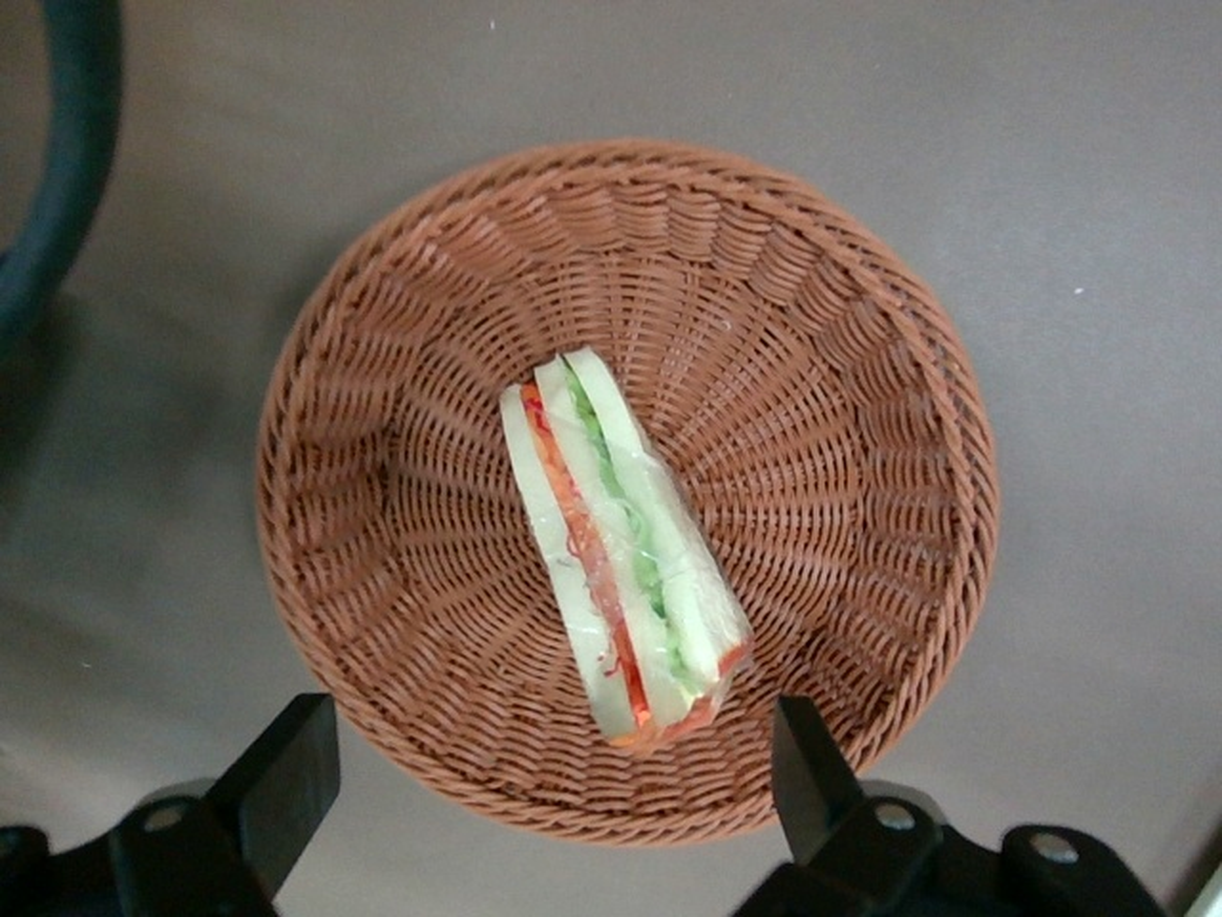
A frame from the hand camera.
The estimated width of the basket seen at (401, 383) is 11.4in.
Measured from the camera, the farther of the sandwich seen at (617, 553) and the basket seen at (401, 383) is the basket.
distance from the basket seen at (401, 383) to the sandwich seen at (617, 553) is roughly 5.4in
